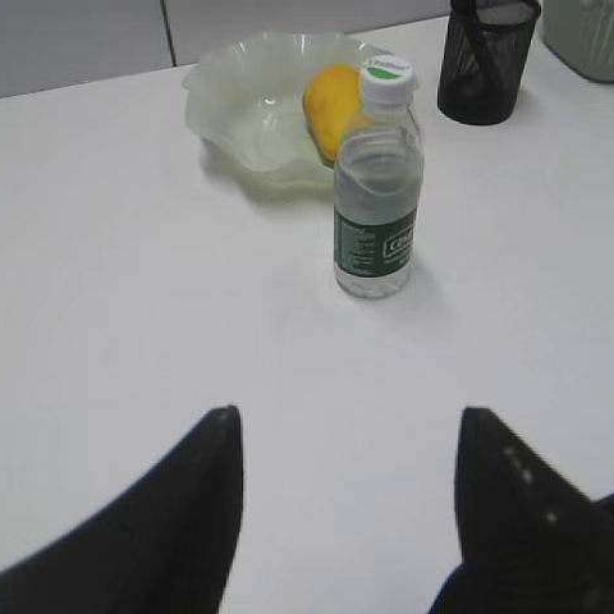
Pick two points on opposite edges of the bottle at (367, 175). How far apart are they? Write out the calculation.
Real span ≈ 5.4 cm
Opposite edges: (336, 171), (421, 182)
Span in the image = sqrt((421 - 336)^2 + (182 - 171)^2) = 86 px
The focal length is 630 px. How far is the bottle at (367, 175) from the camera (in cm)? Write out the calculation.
Depth = focal length * real span / span in the image = 630 * 5.4 / 86 = 39.6 cm
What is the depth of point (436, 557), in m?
0.34
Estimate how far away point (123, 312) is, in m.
0.45
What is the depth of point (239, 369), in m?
0.42
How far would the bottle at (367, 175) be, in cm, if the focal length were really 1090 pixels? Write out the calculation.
Depth = focal length * real span / span in the image = 1090 * 5.4 / 86 = 68.4 cm
